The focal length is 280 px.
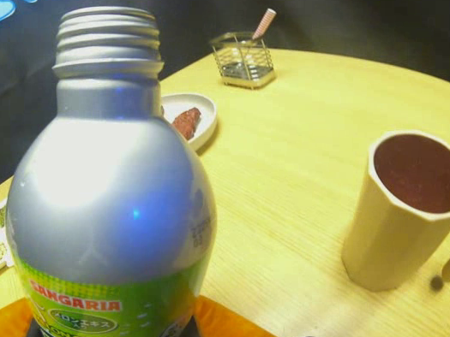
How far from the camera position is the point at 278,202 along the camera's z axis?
0.26m

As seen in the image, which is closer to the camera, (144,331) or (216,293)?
(144,331)

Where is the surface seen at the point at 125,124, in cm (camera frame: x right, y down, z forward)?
(-2.5, -1.3, 6.9)

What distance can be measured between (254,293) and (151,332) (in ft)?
0.41

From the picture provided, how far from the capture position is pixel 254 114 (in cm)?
40.4

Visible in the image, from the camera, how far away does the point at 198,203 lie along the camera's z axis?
3.05 inches

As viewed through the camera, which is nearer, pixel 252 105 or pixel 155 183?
pixel 155 183

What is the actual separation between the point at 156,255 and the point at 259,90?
1.499 feet

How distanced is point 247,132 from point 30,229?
1.069 ft

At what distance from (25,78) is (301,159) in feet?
1.71

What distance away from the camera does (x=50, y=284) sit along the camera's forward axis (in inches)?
2.27

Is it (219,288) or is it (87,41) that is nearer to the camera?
(87,41)

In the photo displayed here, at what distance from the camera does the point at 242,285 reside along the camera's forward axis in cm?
19.5

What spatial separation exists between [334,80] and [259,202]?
0.35 meters

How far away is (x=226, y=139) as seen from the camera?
1.189ft

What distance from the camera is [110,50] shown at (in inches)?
2.49

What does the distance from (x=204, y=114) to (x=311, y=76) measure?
249 mm

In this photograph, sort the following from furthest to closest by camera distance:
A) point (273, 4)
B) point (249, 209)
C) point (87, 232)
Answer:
point (273, 4) > point (249, 209) > point (87, 232)

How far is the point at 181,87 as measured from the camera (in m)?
0.58

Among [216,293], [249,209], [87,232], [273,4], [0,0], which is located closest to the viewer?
[87,232]

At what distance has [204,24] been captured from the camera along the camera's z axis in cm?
74.3

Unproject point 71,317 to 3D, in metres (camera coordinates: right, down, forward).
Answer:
(-0.041, 0.051, 0.063)

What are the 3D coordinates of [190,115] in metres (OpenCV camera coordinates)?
(-0.047, -0.088, 0.406)
